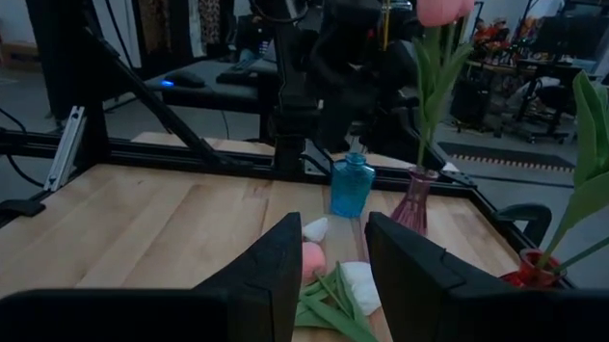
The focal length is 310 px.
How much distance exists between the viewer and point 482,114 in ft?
13.577

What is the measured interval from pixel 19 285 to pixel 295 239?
0.405 m

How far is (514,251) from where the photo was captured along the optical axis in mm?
470

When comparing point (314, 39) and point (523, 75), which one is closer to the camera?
point (314, 39)

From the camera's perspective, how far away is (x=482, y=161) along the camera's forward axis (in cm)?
311.7

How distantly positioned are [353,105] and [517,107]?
189.27 inches

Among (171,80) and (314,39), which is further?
(171,80)

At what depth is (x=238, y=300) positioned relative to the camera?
0.040 meters

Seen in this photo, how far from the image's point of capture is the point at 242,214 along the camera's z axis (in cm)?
49.2

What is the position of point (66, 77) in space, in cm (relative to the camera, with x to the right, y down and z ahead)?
(-39.8, -15.6, 52.2)

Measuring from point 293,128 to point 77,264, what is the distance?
359 mm

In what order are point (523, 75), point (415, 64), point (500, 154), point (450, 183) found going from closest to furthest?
point (415, 64), point (450, 183), point (500, 154), point (523, 75)

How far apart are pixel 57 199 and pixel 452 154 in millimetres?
3329

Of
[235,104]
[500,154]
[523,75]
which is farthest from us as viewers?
[523,75]

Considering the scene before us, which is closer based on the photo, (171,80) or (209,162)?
(209,162)

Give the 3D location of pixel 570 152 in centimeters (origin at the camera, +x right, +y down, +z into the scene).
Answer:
(310.2, -21.3, 359.1)

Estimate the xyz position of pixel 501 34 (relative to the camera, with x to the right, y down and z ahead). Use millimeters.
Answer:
(2671, -1855, 4197)

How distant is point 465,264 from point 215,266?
363 mm

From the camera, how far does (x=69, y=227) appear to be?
16.62 inches

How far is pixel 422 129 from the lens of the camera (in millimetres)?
311

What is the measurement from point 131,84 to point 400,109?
0.452m

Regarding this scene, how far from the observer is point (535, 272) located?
0.277 m

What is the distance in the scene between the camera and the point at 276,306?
63 mm
